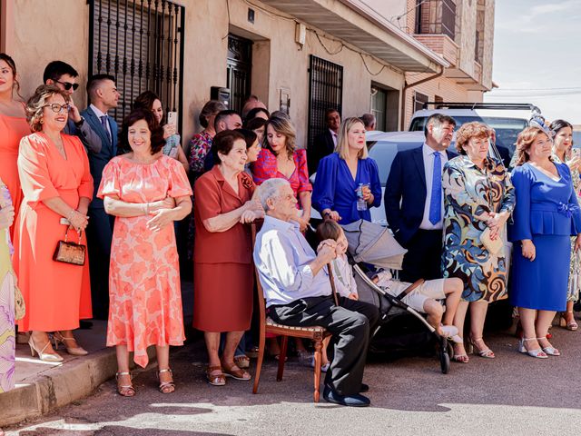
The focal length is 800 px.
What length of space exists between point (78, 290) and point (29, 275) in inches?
15.0

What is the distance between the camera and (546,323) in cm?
705

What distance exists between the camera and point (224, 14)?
950 cm

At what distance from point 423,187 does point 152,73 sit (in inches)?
128

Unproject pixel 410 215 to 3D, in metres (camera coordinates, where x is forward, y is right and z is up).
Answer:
(6.95, 1.05, 0.02)

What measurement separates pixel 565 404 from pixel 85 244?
347 centimetres

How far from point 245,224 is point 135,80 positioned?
3055mm

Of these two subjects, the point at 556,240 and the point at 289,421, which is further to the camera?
the point at 556,240

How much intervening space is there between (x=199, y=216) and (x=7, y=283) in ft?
5.78

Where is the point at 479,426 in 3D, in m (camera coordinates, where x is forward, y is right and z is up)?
(4.86, 1.15, -1.27)

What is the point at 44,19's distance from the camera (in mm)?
6609

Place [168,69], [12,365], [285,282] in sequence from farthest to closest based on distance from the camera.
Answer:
1. [168,69]
2. [285,282]
3. [12,365]

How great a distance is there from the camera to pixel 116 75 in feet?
25.5

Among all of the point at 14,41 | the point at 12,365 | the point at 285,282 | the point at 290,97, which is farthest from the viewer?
the point at 290,97

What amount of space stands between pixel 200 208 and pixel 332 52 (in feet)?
26.6

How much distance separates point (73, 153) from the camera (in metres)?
5.61

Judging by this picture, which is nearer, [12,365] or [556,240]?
[12,365]

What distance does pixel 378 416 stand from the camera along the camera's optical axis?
5.02 metres

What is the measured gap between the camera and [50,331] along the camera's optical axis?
5.67 m

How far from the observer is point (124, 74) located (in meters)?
7.87

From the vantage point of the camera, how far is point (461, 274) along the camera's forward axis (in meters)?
6.65

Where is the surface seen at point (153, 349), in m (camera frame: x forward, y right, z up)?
(6.23, -1.06, -1.02)

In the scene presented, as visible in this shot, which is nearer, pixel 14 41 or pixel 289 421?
pixel 289 421
